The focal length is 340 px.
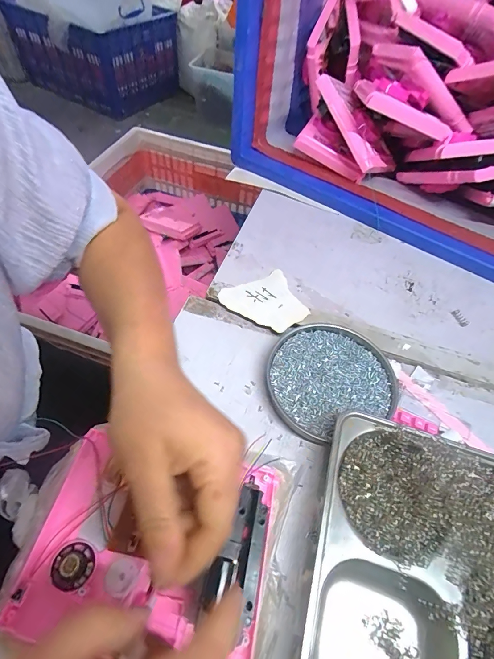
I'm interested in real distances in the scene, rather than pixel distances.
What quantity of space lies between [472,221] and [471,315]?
19.3 cm

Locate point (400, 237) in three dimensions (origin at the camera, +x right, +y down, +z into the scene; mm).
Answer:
(240, -143, 535)

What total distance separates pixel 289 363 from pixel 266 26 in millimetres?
478

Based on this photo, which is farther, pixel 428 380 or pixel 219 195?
pixel 219 195

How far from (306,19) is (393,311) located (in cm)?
48.3

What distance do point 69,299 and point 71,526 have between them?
0.653 meters

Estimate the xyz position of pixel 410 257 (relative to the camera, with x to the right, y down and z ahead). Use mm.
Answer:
(246, -108, 514)

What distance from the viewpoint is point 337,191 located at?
554 millimetres

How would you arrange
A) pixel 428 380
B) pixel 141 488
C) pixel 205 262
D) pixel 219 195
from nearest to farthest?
pixel 141 488, pixel 428 380, pixel 205 262, pixel 219 195

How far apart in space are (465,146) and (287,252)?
0.283 meters

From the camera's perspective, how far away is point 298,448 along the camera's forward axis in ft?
1.122

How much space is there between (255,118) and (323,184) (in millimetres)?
165

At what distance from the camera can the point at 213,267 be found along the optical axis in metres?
1.077

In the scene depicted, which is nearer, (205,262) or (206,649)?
(206,649)

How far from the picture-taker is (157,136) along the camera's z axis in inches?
47.56

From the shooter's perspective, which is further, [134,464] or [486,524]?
[486,524]

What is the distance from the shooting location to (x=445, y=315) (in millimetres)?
453

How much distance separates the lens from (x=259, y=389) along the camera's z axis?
37.3cm

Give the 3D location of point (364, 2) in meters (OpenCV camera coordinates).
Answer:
(0.207, -0.576, 0.604)

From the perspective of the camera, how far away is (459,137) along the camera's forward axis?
1.621 feet

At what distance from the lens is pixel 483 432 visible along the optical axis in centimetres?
36.5

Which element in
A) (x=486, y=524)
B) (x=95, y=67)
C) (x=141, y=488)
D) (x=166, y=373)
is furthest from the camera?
(x=95, y=67)

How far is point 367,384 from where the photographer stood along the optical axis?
374 mm
